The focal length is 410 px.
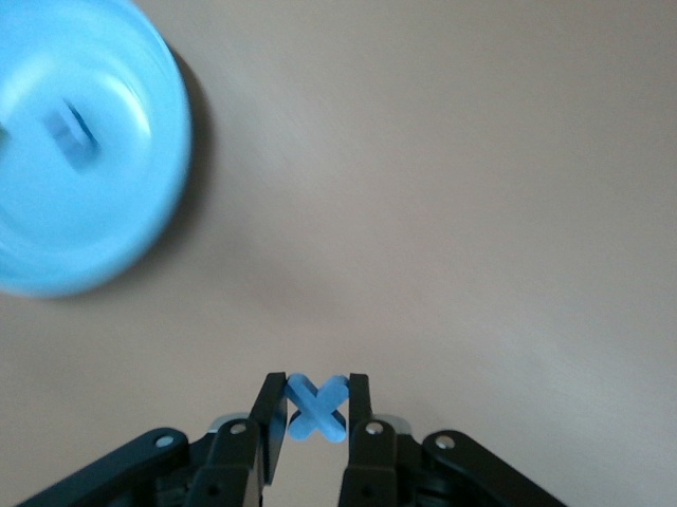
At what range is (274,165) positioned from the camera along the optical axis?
0.26 meters

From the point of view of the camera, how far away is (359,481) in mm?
88

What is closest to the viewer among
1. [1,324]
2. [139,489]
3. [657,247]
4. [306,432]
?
[139,489]

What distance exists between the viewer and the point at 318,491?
0.26 m

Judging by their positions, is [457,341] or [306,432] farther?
[457,341]

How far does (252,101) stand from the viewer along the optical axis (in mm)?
265

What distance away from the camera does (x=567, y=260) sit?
248 millimetres

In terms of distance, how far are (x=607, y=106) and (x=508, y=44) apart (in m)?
0.07

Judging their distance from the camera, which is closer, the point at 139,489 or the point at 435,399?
the point at 139,489

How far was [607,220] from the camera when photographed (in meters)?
0.25

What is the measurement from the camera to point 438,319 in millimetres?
254

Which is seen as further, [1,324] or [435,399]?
[1,324]

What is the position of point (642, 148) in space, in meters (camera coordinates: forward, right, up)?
(0.245, 0.182, 0.066)

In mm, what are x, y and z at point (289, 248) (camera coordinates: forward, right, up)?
(262, -33, 6)

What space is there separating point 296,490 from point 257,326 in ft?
0.35

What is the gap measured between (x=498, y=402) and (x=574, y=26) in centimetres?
23.6

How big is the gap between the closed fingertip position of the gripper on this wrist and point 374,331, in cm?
9.9

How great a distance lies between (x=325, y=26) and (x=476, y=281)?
0.618 feet

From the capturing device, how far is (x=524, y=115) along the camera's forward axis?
0.25m

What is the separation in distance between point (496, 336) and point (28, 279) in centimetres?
29.4

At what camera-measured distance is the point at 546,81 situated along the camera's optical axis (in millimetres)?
250

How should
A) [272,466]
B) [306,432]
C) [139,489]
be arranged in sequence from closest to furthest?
[139,489] < [272,466] < [306,432]

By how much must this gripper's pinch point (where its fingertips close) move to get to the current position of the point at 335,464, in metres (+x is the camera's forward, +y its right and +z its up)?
(0.094, 0.007, -0.069)

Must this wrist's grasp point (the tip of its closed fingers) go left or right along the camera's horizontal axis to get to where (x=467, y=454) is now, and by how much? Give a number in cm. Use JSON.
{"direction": "right", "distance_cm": 4.2}

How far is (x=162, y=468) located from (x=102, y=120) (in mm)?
247

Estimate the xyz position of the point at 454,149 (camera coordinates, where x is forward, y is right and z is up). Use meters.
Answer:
(0.254, 0.070, 0.068)

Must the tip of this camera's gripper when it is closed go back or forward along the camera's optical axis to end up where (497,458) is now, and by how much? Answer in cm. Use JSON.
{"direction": "back", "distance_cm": 6.1}
